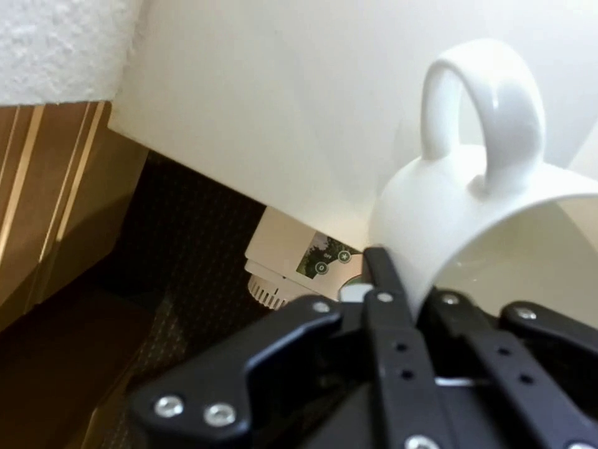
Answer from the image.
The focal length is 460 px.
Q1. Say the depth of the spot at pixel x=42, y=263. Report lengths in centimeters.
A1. 76.0 centimeters

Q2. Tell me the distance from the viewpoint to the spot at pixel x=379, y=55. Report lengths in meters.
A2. 0.210 meters

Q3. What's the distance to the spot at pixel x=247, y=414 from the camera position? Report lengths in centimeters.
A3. 8.7 centimeters

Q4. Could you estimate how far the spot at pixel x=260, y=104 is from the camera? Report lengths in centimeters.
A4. 22.4 centimeters

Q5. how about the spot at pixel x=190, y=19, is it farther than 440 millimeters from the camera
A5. nope

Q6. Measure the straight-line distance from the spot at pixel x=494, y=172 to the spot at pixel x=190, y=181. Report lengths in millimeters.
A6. 1022 millimeters

